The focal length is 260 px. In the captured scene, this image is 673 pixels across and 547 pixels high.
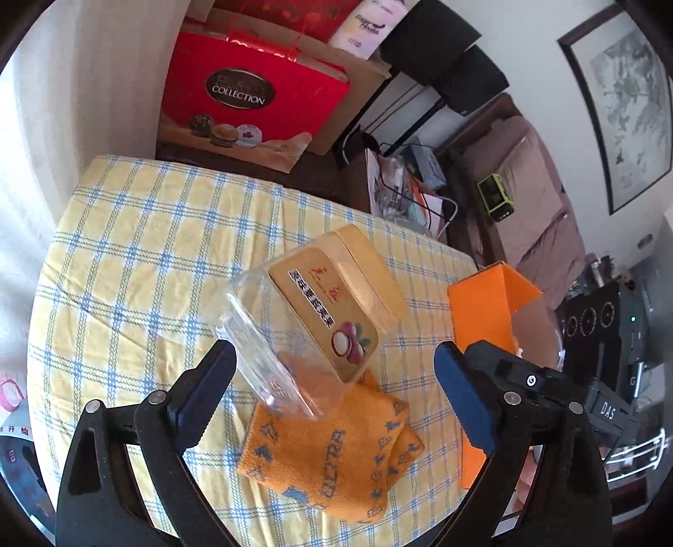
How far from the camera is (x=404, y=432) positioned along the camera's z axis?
7.95 inches

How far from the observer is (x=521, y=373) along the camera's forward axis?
95 mm

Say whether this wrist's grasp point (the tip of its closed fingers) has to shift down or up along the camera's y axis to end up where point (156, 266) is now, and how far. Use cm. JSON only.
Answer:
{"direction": "up", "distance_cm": 3.9}

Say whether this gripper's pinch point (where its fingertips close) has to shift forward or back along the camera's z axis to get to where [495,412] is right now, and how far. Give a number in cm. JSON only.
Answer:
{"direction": "back", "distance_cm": 7.1}

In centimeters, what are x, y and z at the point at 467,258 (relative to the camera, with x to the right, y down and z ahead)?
(24.3, -2.3, 42.9)

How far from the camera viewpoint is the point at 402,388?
23.8 centimetres

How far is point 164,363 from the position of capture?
0.460ft

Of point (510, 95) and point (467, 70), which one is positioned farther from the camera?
point (510, 95)

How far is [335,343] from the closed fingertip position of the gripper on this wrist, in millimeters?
14

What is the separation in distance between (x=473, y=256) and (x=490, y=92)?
0.54 meters

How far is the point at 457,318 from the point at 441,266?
3.33 inches

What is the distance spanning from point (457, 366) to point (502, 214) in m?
0.77

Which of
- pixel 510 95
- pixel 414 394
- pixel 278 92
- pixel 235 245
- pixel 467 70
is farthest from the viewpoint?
pixel 510 95

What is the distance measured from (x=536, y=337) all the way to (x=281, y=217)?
0.50 meters

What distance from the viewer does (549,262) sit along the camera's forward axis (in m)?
1.16

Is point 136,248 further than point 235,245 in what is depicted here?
No

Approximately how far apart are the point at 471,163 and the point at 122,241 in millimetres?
1069

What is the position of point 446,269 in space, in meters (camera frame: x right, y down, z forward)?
(0.172, -0.004, 0.370)

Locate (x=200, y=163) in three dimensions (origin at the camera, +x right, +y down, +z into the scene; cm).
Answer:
(-25.1, -20.5, 41.3)

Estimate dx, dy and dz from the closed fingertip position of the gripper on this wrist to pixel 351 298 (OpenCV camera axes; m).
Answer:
(0.011, -0.018, 0.034)

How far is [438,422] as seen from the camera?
0.24 metres

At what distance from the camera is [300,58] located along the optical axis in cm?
30.0

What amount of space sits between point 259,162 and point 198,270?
371mm

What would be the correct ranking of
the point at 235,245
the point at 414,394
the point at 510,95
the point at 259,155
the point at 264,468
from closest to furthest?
1. the point at 264,468
2. the point at 235,245
3. the point at 414,394
4. the point at 259,155
5. the point at 510,95

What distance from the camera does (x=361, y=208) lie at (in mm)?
569

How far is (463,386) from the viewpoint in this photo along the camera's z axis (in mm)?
78
